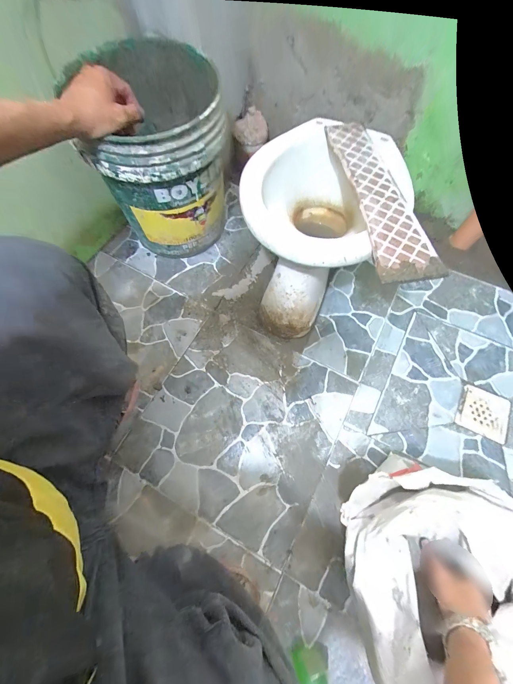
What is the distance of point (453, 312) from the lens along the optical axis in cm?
68.6

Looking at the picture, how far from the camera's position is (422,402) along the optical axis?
61.1 centimetres

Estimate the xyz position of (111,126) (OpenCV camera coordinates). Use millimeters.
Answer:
(-240, -355, 454)

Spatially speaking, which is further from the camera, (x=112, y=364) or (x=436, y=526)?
(x=436, y=526)

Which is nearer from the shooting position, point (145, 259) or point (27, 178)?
point (27, 178)

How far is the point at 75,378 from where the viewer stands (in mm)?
302

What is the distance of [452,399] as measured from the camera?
617 millimetres

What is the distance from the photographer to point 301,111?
761 mm

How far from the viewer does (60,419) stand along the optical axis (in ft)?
1.014

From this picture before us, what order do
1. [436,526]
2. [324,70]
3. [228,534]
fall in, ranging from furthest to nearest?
1. [324,70]
2. [228,534]
3. [436,526]

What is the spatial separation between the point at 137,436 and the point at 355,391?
0.484 m

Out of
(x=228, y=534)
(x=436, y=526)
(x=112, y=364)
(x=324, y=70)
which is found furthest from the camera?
(x=324, y=70)

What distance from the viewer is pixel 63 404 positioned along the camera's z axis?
306 millimetres

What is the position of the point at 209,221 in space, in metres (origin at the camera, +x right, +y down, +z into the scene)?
(-0.119, -0.301, 0.689)

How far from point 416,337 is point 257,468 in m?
0.484

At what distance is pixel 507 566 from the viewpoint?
1.318ft

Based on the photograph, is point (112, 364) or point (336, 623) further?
point (336, 623)

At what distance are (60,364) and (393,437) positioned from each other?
23.70 inches

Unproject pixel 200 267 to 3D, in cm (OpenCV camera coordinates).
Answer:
(-15.4, -20.3, 75.5)

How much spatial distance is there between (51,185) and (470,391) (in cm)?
101.7

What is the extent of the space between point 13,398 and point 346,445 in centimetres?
55.4

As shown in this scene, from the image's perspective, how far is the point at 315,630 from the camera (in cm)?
46.6

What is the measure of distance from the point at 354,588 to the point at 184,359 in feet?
1.642
